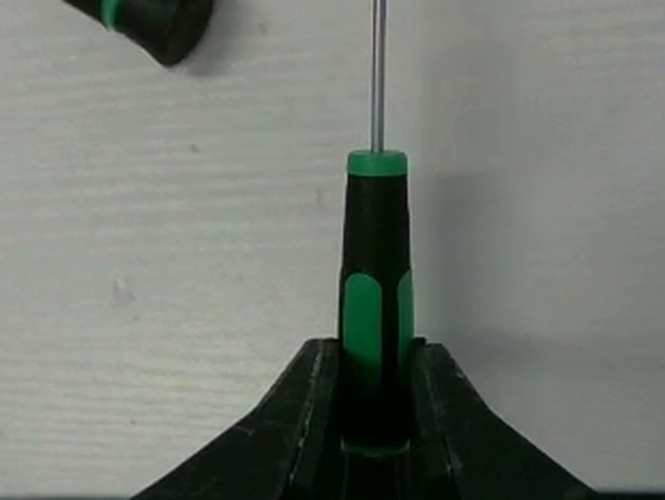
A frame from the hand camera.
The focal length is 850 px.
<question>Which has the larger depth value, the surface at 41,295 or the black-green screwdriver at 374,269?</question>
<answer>surface at 41,295</answer>
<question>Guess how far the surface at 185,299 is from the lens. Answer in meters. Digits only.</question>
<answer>0.182</answer>
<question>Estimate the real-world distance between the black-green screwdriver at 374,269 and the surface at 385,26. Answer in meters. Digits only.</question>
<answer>0.044</answer>
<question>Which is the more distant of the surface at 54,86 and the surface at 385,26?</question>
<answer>surface at 54,86</answer>
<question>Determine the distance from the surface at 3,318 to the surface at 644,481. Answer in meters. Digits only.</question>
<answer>0.144</answer>
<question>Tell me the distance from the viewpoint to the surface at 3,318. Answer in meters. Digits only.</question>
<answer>0.190</answer>
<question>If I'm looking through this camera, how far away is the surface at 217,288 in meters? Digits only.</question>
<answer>0.180</answer>
